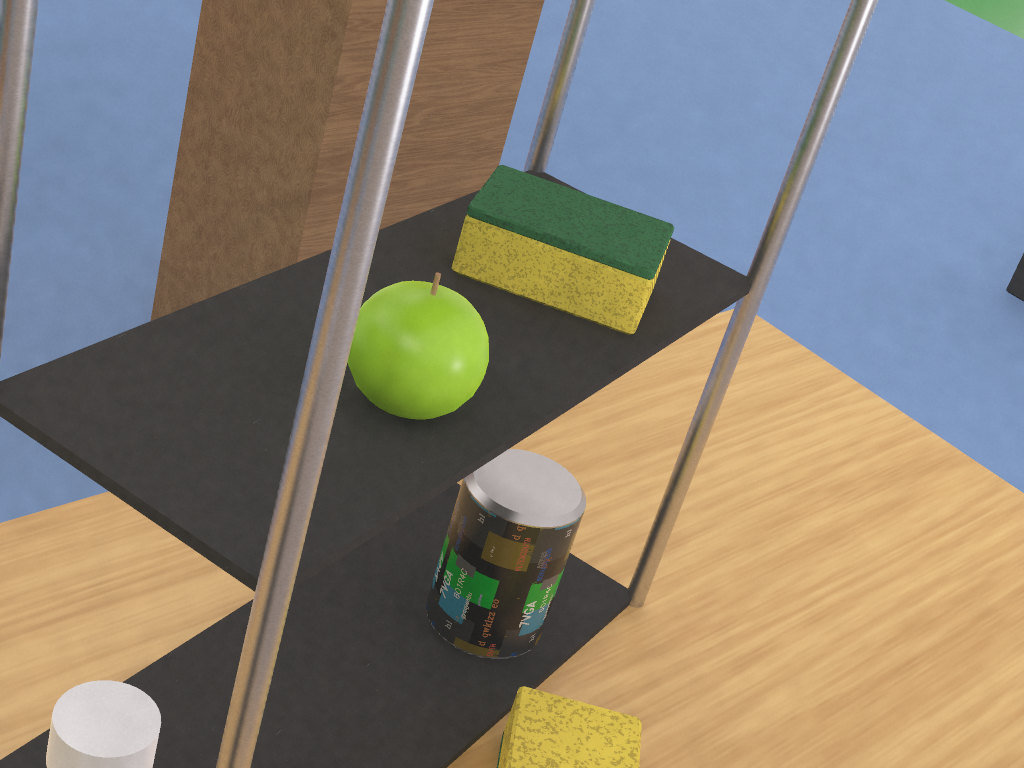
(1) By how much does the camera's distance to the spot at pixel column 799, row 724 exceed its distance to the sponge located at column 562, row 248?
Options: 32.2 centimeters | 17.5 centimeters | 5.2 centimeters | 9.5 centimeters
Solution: 17.5 centimeters
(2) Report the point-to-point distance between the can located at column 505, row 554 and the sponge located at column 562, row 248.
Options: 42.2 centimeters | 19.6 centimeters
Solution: 19.6 centimeters
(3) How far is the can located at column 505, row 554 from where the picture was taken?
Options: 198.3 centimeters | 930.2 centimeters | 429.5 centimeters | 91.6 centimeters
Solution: 91.6 centimeters
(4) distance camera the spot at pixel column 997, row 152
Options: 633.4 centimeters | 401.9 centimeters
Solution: 401.9 centimeters
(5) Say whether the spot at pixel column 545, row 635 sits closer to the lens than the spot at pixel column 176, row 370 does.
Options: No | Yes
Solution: No
